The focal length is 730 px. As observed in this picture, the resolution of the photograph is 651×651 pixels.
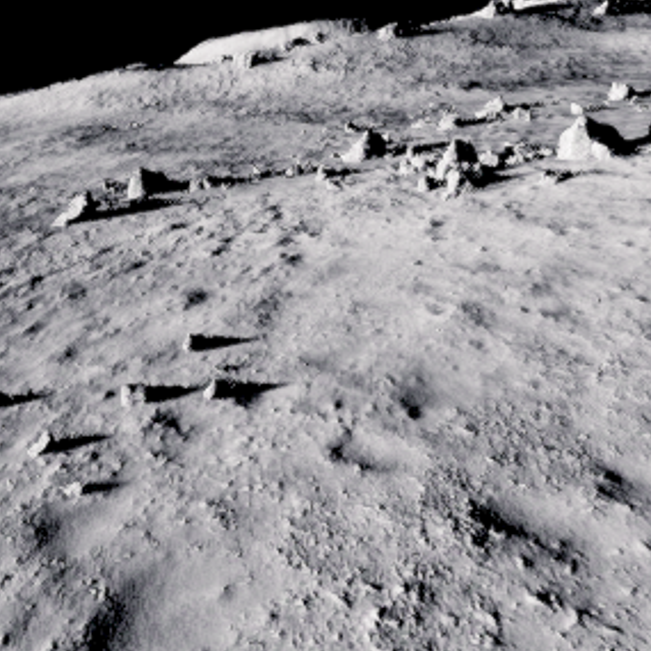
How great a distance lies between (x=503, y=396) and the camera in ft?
27.0

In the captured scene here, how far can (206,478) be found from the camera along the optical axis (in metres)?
7.37

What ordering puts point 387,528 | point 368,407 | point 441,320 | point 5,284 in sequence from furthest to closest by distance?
point 5,284 > point 441,320 > point 368,407 > point 387,528

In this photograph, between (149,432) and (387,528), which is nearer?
(387,528)

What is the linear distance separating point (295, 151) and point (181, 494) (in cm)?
3710

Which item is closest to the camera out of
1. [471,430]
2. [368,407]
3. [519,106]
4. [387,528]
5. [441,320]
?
[387,528]

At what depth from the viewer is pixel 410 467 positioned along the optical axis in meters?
7.15

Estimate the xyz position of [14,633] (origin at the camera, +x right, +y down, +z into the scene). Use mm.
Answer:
(-2361, 2296, 5556)

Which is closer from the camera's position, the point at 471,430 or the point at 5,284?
the point at 471,430

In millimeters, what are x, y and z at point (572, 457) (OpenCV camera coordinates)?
(2069, 1086, 7007)

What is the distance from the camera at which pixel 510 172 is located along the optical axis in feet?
68.7

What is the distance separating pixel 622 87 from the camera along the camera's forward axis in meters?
46.6

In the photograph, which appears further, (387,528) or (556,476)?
(556,476)

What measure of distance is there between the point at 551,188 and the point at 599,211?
3.18m

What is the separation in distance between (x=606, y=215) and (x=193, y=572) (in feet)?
35.6

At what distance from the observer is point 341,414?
8.27 metres

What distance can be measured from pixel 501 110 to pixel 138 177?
25806 mm

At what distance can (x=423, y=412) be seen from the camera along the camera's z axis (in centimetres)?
810

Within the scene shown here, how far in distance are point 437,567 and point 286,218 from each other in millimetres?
15880

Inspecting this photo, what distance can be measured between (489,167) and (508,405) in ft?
52.4

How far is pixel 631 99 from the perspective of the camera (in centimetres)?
4599

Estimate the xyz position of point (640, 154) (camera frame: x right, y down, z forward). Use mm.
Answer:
(7765, -4445, 19475)

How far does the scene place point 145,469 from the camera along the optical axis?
7.69 metres
